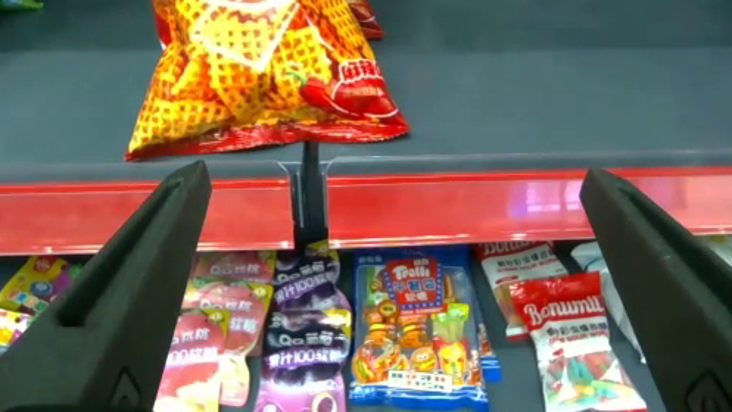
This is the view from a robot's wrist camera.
How far back from the lens is pixel <357, 208> (millimeters)?
Answer: Around 261 mm.
Pixel <427, 184> from the red snack bags seen at <261, 62>, distance (millimeters)? Write "skip" for anything that's not in the picture.
Answer: Around 106 mm.
dist pixel <302, 239> to pixel <684, 28> (millimeters)?
Answer: Around 358 mm.
